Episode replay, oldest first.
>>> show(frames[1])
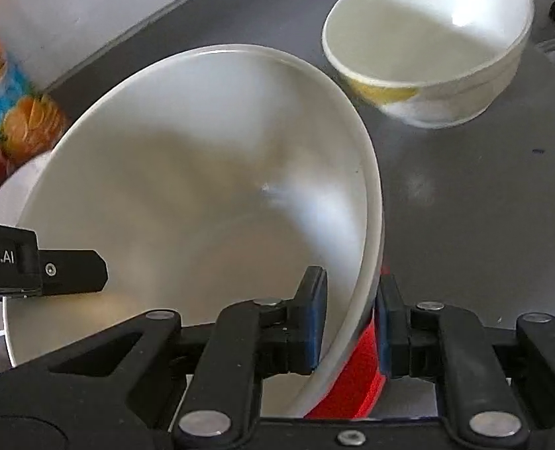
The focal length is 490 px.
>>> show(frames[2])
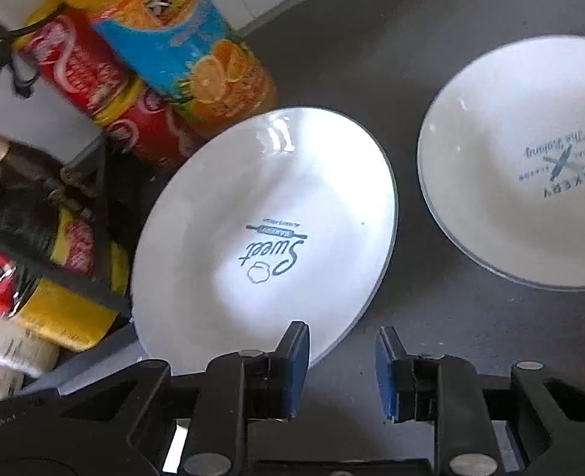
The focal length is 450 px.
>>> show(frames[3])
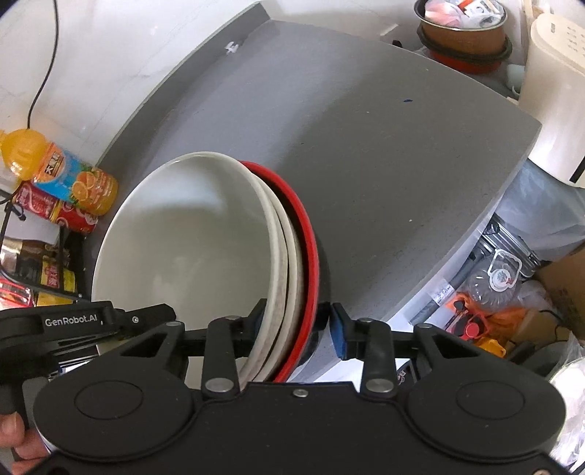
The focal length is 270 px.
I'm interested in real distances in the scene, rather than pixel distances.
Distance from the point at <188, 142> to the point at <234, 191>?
~27.7 centimetres
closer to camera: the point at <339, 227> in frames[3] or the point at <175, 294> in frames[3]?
The point at <175, 294> in frames[3]
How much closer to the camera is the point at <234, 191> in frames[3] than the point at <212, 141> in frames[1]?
4.1 centimetres
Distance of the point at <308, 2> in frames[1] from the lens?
~51.2 centimetres
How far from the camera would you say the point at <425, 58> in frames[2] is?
~33.6 centimetres
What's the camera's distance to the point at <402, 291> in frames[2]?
~26.4 centimetres
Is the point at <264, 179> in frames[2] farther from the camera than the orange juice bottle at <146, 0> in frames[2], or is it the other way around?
The point at <264, 179> in frames[2]
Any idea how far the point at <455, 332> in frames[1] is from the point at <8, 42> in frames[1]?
~60.0 centimetres
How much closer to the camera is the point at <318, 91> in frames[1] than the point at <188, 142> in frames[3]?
22.2 centimetres
